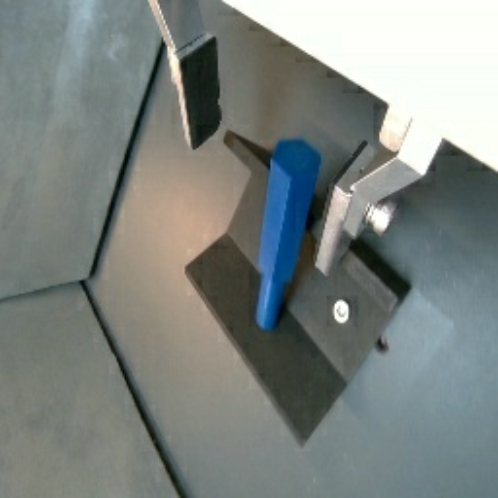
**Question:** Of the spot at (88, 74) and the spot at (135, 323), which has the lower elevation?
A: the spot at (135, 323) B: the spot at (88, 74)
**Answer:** A: the spot at (135, 323)

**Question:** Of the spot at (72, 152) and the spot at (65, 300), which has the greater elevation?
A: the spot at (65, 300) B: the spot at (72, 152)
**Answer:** B: the spot at (72, 152)

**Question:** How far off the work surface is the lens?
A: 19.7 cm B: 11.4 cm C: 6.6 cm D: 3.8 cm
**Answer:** A: 19.7 cm

